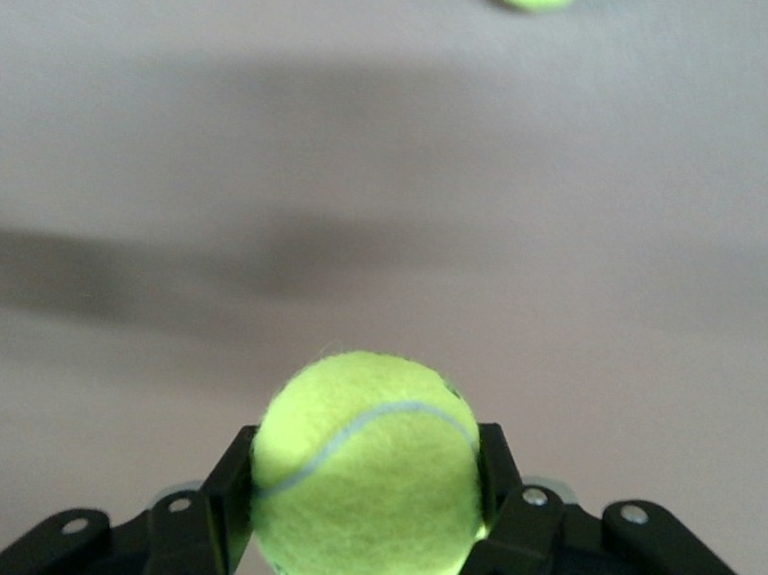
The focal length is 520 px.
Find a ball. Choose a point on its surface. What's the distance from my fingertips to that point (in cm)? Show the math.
Where the fingertips would meet: at (371, 444), depth ≈ 16.4 cm
Ball: at (365, 451), depth ≈ 12.5 cm
Ahead = object depth - fingertip depth = 12.5 - 16.4 = -3.9 cm
Right of the fingertips ≈ 0.1 cm
Down from the fingertips ≈ -1.2 cm
Total distance = √(ahead² + right² + down²) = √((-3.9)² + 0.1² + (-1.2)²) = 4.1 cm
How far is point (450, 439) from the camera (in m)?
0.132
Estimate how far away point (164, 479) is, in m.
0.476
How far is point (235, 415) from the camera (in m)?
0.438
